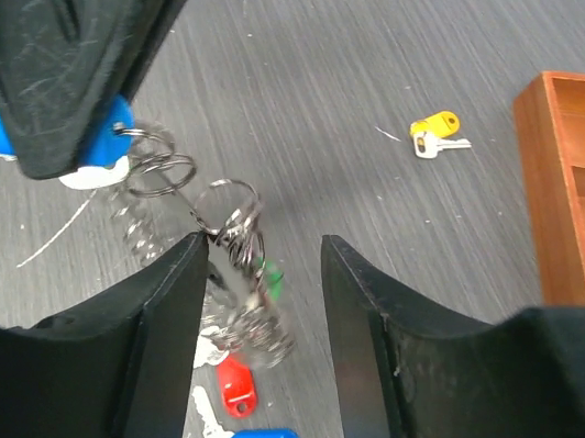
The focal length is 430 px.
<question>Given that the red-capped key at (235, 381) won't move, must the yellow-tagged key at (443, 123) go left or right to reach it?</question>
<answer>left</answer>
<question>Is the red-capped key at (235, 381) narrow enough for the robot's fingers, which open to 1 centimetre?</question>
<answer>nope</answer>
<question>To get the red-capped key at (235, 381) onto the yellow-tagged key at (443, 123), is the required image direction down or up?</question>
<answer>up</answer>
